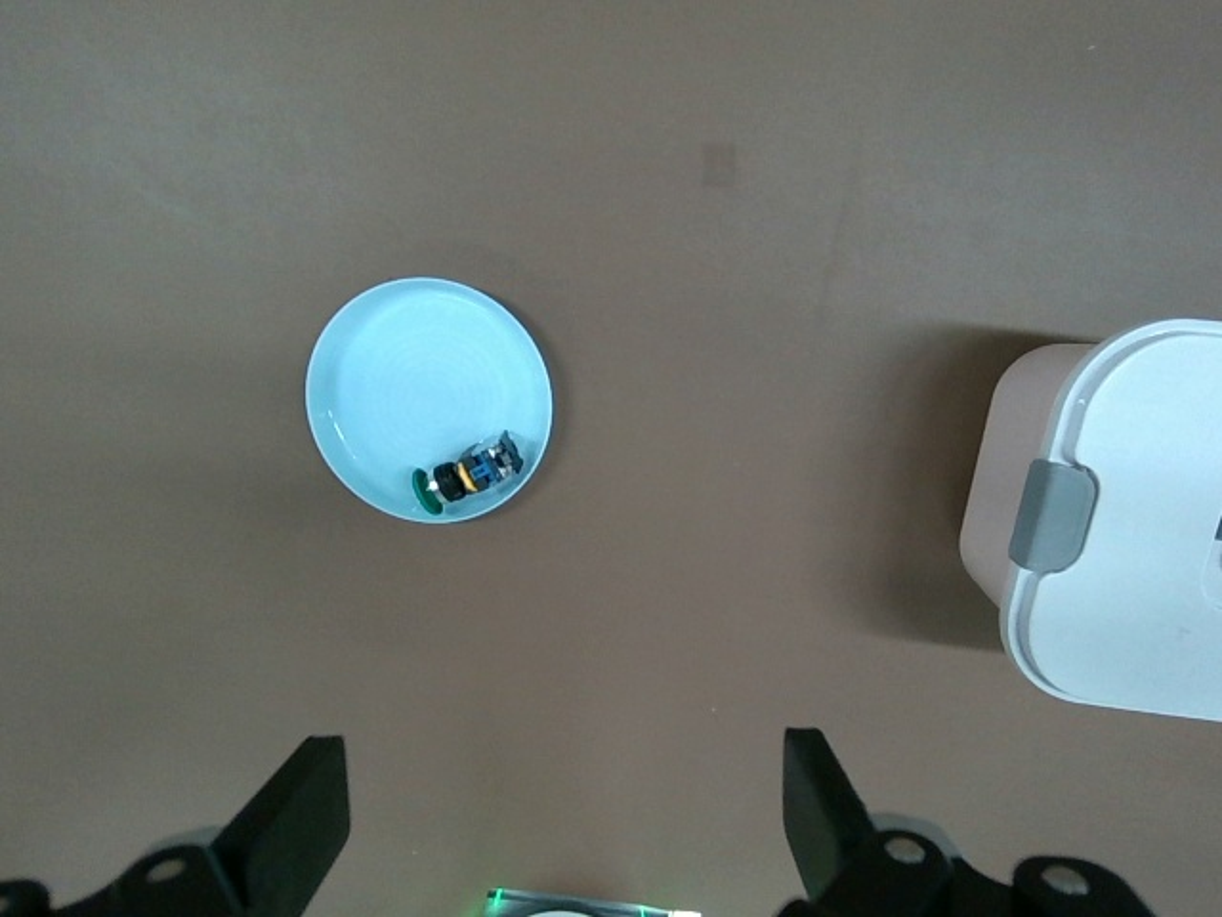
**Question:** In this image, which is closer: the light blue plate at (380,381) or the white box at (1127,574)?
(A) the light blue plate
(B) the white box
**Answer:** (B) the white box

